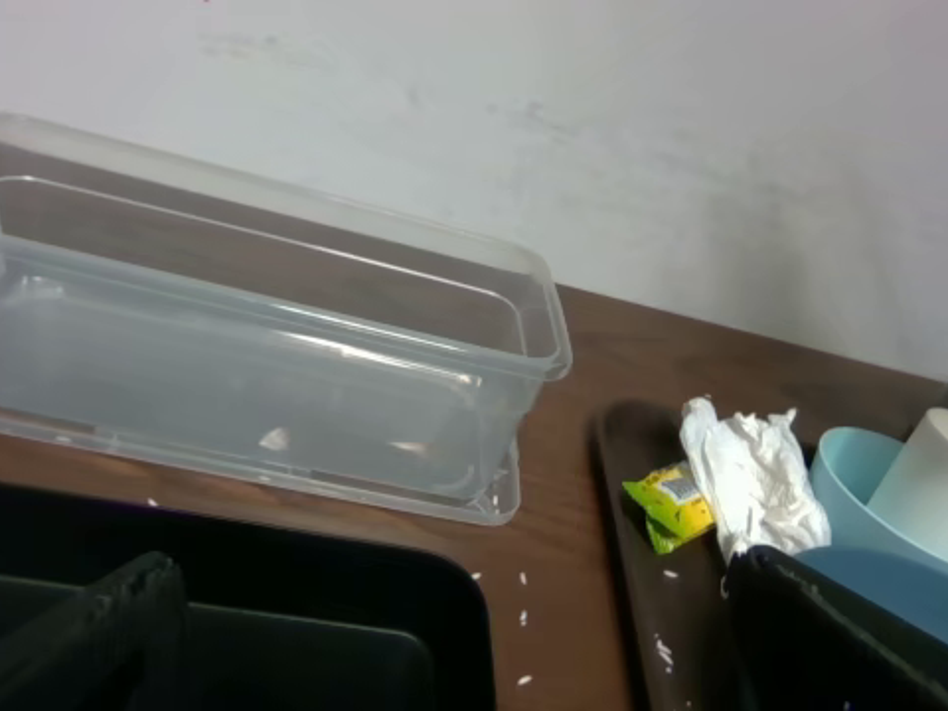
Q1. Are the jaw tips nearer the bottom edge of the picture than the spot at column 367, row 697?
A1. no

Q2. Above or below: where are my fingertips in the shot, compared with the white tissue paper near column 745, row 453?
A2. below

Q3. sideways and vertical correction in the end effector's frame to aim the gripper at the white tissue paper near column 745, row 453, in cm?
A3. right by 16.9 centimetres / down by 13.9 centimetres

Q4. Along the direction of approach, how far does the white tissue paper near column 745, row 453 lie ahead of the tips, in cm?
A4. 23.5 centimetres

